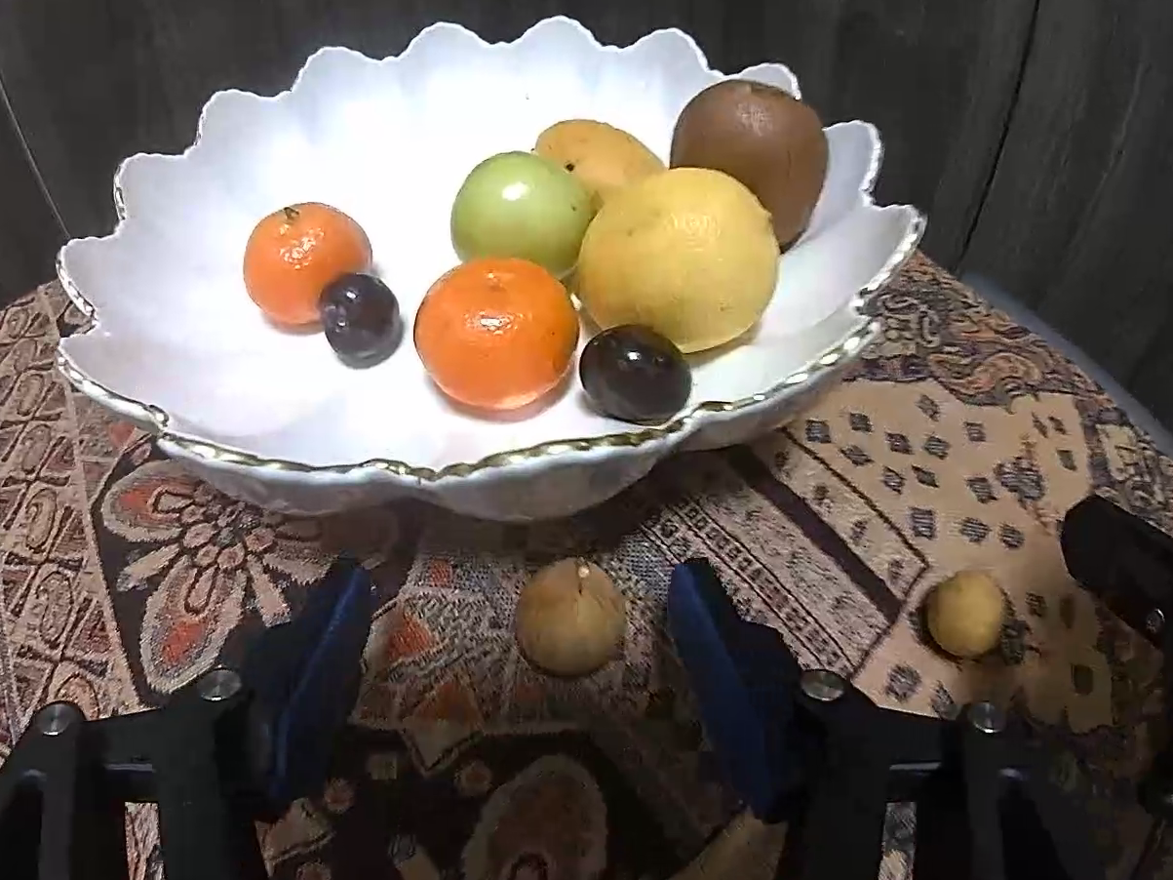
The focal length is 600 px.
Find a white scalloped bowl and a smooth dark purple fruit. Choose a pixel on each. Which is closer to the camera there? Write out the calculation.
White scalloped bowl: at (258, 406), depth ≈ 17.6 cm
Smooth dark purple fruit: at (632, 371), depth ≈ 15.0 cm
Depths: 15.0 < 17.6
Answer: smooth dark purple fruit
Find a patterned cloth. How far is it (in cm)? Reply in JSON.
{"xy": [513, 842], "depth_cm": 10.8}
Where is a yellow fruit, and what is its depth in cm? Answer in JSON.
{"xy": [681, 256], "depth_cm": 14.9}
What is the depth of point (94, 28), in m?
0.246
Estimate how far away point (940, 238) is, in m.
0.295
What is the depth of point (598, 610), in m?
0.125
